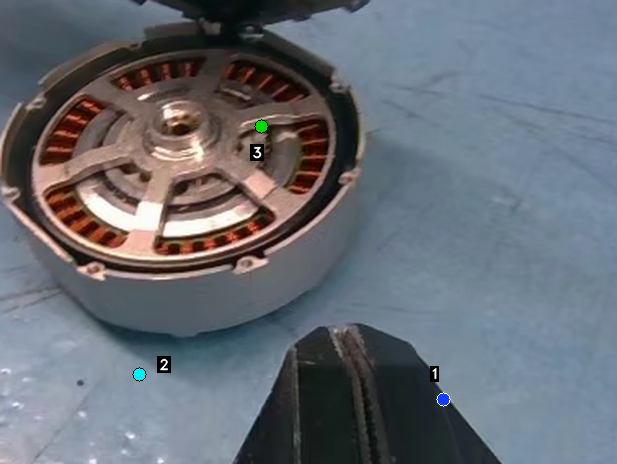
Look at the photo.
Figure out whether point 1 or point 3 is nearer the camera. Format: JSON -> {"estimate": "point 1"}
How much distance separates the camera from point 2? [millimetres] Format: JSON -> {"estimate_mm": 163}
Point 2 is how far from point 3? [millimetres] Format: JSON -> {"estimate_mm": 75}
